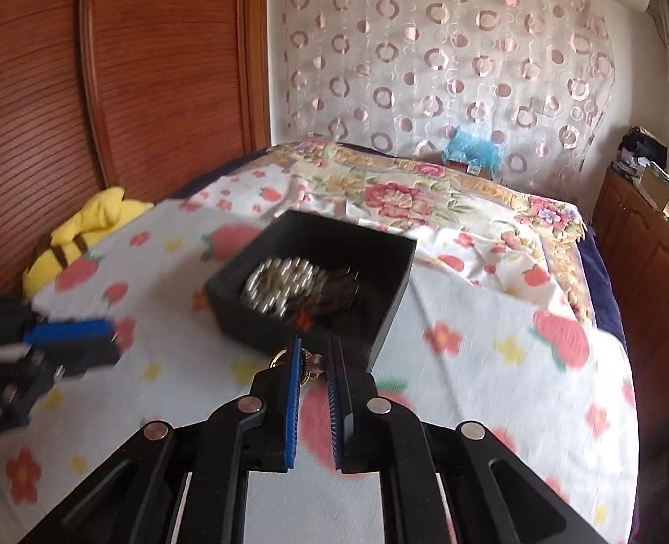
Find the distance between the spot at (408, 414) and the camera.
Options: 0.08 m | 0.05 m | 0.04 m
0.08 m
Find the distance between the spot at (279, 138) and the camera.
Options: 2.25 m | 1.52 m | 3.34 m | 4.97 m
2.25 m
Find the distance between the spot at (258, 78) and the camera.
Options: 1.85 m | 2.83 m | 4.33 m | 6.61 m
1.85 m
Find the distance between the spot at (282, 47) and the camera.
Options: 1.76 m | 7.14 m | 14.40 m | 3.55 m
1.76 m
